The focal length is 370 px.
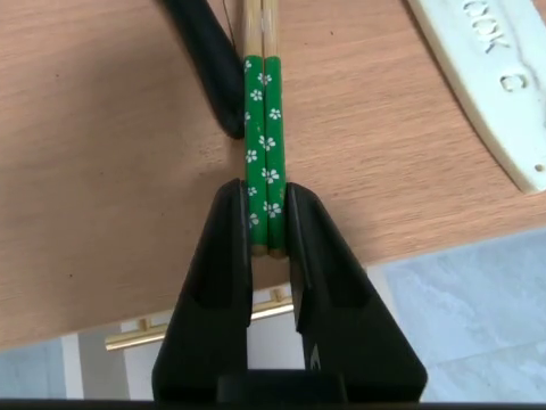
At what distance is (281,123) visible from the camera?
0.15 meters

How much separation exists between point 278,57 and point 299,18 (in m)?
0.03

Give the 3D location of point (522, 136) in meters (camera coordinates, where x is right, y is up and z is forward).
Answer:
(0.093, 0.026, 0.148)

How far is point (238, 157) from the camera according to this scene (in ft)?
0.50

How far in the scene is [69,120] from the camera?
15.5 centimetres

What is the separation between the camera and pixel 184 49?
168 millimetres

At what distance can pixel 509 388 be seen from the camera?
2.792ft

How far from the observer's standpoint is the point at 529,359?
2.842 ft

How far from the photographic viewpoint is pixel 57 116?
15.6 cm

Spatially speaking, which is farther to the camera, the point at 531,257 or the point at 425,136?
the point at 531,257

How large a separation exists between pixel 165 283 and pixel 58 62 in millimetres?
119

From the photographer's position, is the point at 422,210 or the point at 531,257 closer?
the point at 422,210

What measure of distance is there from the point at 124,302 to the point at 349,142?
106 mm

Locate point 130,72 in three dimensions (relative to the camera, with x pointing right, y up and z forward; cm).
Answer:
(-6.5, 6.0, 16.3)

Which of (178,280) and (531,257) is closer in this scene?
(178,280)

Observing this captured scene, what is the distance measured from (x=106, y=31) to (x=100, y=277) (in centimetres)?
11.9

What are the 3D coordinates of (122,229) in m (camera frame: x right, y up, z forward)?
(-0.058, -0.009, 0.139)

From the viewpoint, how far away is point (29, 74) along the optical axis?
0.537ft

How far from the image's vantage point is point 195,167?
148mm

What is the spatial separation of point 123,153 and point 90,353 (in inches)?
13.82

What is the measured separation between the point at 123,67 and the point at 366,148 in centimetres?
11.3
